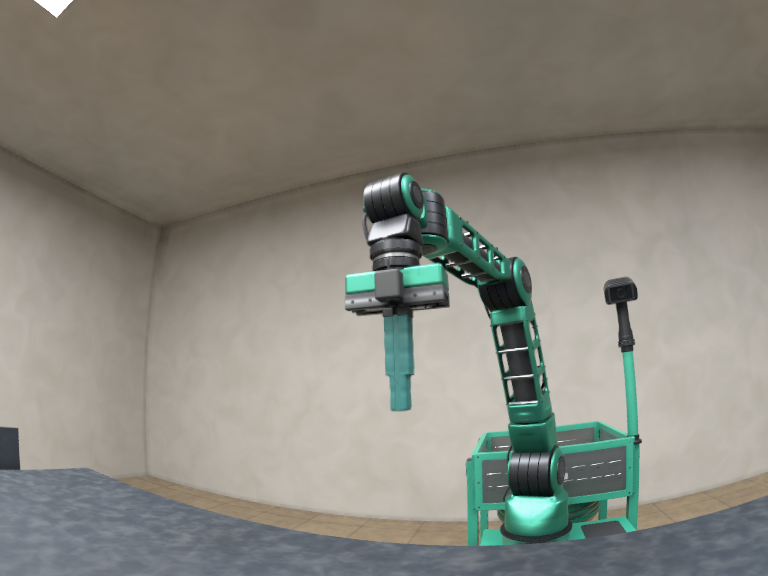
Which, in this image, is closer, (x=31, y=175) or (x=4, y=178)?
(x=4, y=178)

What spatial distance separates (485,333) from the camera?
3.230m

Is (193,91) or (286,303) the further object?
(286,303)

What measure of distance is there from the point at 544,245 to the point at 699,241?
1553mm

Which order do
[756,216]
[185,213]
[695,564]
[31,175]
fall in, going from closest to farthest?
[695,564]
[756,216]
[31,175]
[185,213]

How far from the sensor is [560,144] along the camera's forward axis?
3398mm

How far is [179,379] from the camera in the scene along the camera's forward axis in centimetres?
420.4

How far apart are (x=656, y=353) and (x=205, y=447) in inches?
182.91

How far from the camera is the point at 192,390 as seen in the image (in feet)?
13.446

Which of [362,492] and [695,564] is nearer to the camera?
[695,564]

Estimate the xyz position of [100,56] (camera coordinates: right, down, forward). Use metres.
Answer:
(-2.112, -1.725, 2.001)

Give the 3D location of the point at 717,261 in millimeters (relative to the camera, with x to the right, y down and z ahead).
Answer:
(3039, -241, 2639)

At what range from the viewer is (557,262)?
3.165 meters

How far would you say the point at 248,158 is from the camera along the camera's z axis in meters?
3.628

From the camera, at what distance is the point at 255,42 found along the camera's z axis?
2238 millimetres

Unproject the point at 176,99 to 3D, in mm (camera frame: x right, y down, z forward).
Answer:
(-1717, -1560, 2654)

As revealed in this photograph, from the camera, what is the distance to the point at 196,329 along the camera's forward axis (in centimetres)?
428.1

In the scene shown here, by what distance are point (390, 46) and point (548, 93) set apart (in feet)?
4.591

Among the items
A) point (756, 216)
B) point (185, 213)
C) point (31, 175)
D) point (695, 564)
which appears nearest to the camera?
point (695, 564)

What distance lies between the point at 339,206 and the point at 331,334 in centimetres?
134.1

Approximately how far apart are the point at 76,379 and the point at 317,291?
303.7cm

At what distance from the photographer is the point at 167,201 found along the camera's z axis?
427.7cm

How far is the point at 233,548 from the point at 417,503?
284.7 cm
